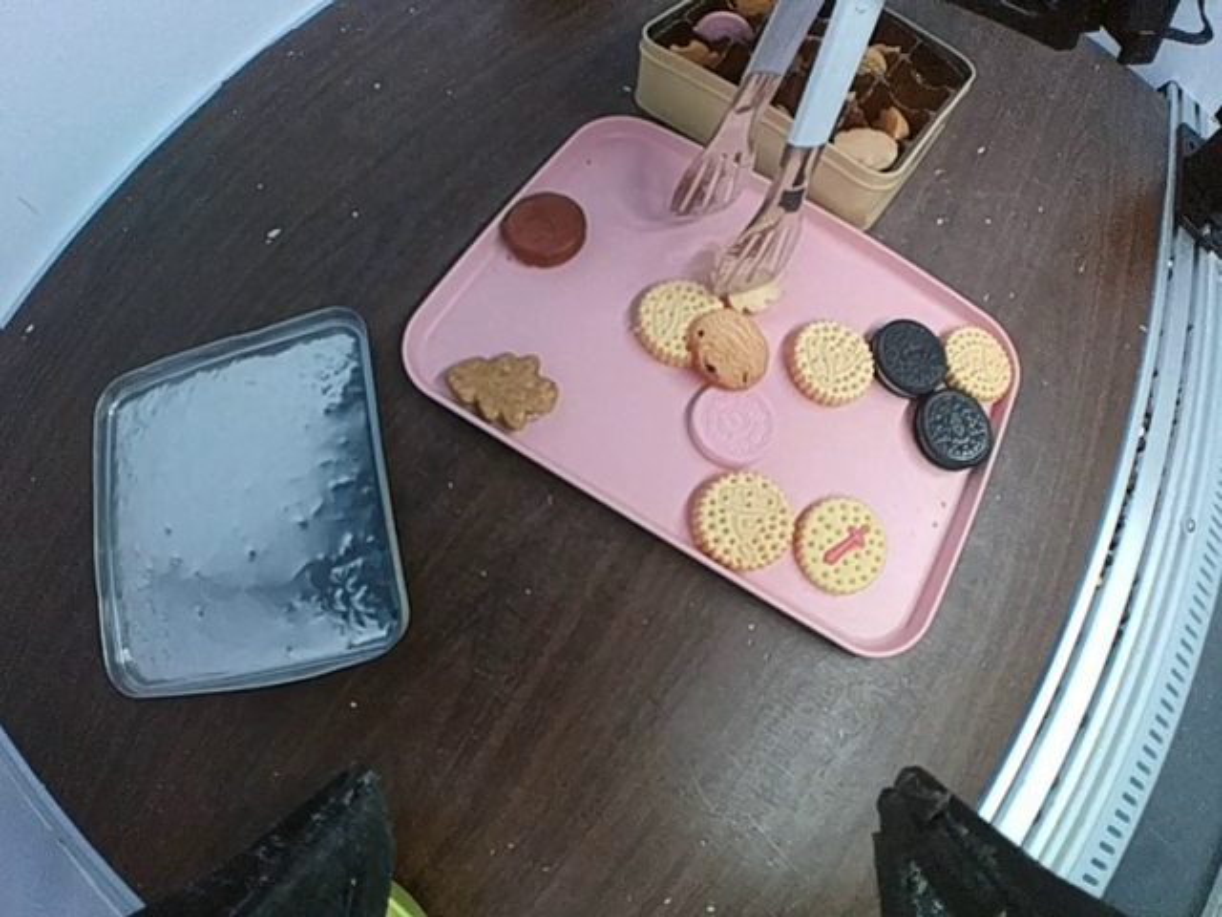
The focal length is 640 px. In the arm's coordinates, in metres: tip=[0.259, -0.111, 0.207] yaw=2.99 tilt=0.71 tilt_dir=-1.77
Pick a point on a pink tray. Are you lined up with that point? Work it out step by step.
Pink tray: pixel (617, 440)
Spot straight below the gripper: (615, 714)
Gap right in the picture: about 0.000 m
Gap up in the picture: about 0.132 m
Picture right, in the arm's axes = (cos(yaw), sin(yaw)) = (cos(2.99), sin(2.99)) = (-0.989, 0.151)
Picture up, in the arm's axes = (-sin(yaw), cos(yaw)) = (-0.151, -0.989)
Move = gap right * picture right + gap up * picture up = 0.000 * (-0.989, 0.151) + 0.132 * (-0.151, -0.989) = (-0.020, -0.131) m
New position = tip + move = (0.259, -0.111) + (-0.020, -0.131) = (0.239, -0.242) m
Length of the move = sqrt((-0.020)^2 + (-0.131)^2) = 0.133 m
Lined up (within 0.02 m)? 0.133 >= 0.02, so no
